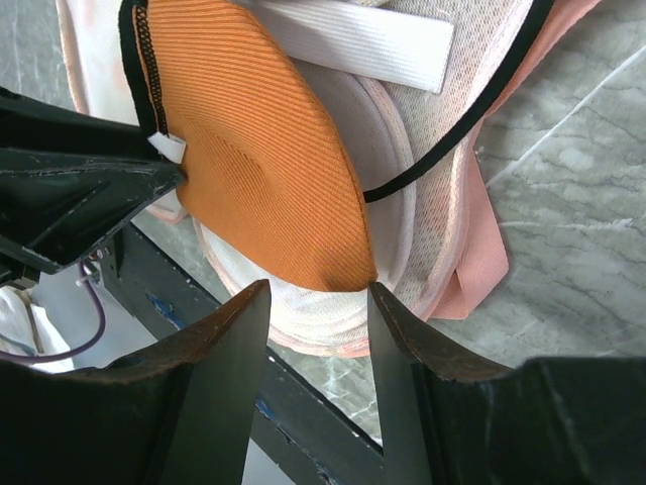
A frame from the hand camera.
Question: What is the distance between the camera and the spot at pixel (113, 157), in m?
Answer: 0.200 meters

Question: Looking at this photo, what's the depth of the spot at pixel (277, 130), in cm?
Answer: 14.2 centimeters

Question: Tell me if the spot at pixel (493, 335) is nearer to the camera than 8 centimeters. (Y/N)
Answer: N

